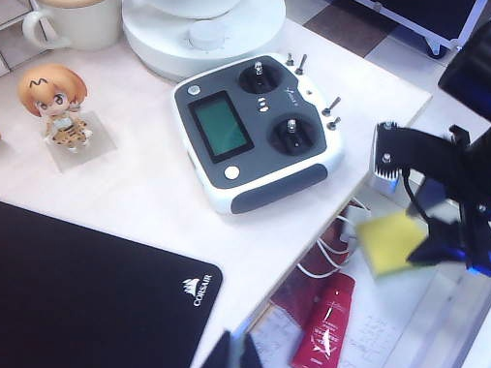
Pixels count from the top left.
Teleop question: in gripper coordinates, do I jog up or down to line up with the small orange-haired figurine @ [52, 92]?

down

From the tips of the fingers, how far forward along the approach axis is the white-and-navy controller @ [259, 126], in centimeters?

34.2

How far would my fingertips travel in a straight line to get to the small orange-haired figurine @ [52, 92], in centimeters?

38.4

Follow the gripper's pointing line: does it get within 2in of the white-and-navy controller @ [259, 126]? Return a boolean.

False

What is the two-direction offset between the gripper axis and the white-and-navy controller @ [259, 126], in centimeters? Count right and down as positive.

[-1.5, 10.2]

